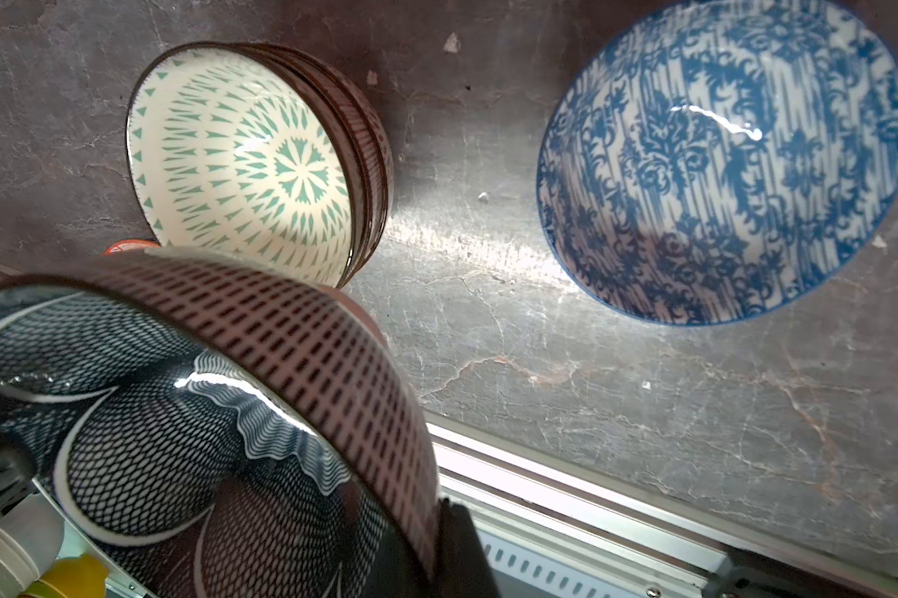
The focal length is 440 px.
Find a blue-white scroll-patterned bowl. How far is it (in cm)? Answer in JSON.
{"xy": [725, 148], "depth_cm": 19.6}
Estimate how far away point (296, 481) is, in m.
0.14
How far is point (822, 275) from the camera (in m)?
0.16
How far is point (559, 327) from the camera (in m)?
0.27
